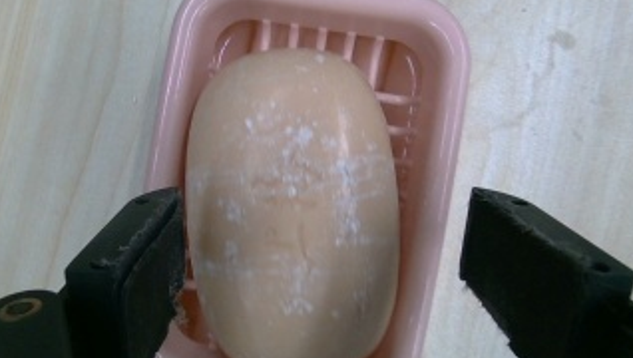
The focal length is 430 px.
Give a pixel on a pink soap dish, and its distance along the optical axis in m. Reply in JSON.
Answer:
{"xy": [436, 70], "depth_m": 0.123}

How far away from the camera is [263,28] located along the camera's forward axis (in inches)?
5.25

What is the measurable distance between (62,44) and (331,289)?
0.426 ft

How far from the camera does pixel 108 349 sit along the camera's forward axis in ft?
0.215

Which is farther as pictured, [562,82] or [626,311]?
[562,82]

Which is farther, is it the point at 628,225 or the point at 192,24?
the point at 628,225

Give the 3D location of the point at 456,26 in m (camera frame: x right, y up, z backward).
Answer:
(0.038, 0.042, -0.122)

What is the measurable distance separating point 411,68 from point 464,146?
3.8cm

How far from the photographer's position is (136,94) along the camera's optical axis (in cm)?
15.2

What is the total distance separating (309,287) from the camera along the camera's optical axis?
0.108m

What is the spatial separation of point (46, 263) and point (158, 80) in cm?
7.9

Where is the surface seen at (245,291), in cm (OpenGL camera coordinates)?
(-1.8, -2.9, -10.9)

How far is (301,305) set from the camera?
0.109m

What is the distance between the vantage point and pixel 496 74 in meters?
0.154

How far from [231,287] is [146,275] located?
38 mm

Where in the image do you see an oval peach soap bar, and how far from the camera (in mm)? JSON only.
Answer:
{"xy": [293, 209], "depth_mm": 108}

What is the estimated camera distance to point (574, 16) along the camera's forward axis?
15.5cm

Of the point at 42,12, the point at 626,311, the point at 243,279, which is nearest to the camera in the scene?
the point at 626,311

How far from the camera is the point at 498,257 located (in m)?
0.089
